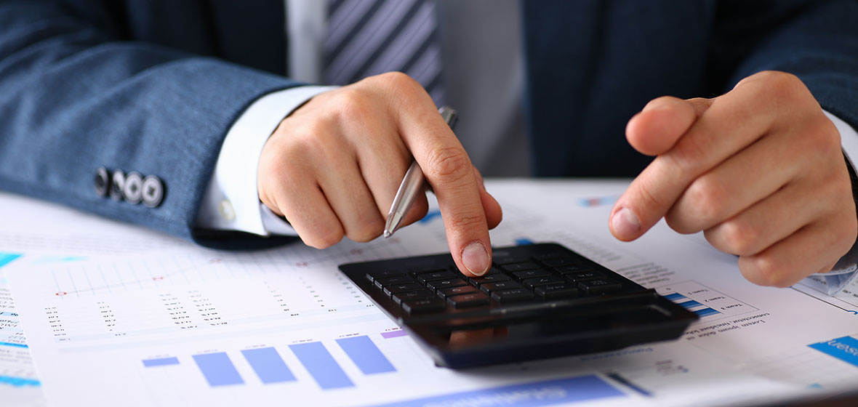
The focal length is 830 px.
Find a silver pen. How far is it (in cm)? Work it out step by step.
Location: (411, 183)
Endpoints: (385, 236), (451, 108)
Span in pixels = √((451 − 385)² + (236 − 108)²) = 144 px
Real span ≈ 7.2 cm
Depth = focal length × real span ÷ span in pixels = 830 × 7.2 ÷ 144 = 41.5 cm
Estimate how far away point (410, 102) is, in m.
0.421
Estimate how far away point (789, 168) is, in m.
0.355
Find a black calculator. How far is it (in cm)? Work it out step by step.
Location: (518, 305)
Endpoints: (339, 269), (695, 317)
Span in pixels = √((695 − 339)² + (317 − 269)²) = 359 px
Real span ≈ 15.0 cm
Depth = focal length × real span ÷ span in pixels = 830 × 15.0 ÷ 359 = 34.7 cm
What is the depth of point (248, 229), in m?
0.480
